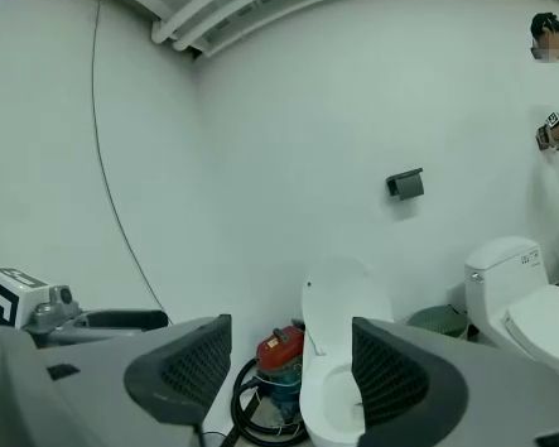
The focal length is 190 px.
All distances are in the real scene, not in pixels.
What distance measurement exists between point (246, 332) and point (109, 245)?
3.134 feet

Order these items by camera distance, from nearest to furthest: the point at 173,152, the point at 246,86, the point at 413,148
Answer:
the point at 413,148 → the point at 173,152 → the point at 246,86

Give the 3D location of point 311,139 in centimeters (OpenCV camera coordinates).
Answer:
(19.2, -51.6, 110.7)

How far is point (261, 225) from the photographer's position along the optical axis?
4.137 feet

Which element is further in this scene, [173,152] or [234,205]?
[234,205]

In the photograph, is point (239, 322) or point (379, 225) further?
point (239, 322)

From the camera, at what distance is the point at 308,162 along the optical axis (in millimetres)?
1123

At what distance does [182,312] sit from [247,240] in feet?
2.08

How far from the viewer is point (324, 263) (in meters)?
0.82

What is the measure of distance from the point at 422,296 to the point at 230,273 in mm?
1204

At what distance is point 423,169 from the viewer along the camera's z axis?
0.89 m

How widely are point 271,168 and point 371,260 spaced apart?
838 mm

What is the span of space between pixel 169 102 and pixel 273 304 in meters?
1.57

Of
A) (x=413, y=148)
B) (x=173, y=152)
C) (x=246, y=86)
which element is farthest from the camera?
(x=246, y=86)

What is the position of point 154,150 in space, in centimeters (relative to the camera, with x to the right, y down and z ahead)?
(-68.6, -39.7, 91.1)

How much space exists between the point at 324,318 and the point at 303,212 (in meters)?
0.62

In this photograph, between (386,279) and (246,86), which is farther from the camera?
(246,86)

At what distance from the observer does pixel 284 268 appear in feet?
4.02

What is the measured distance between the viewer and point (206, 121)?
4.539ft

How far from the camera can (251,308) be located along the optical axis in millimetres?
1285

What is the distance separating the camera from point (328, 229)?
3.639ft

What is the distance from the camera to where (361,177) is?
1.02m

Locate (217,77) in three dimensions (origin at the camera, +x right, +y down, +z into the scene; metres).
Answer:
(-0.521, -1.211, 1.330)
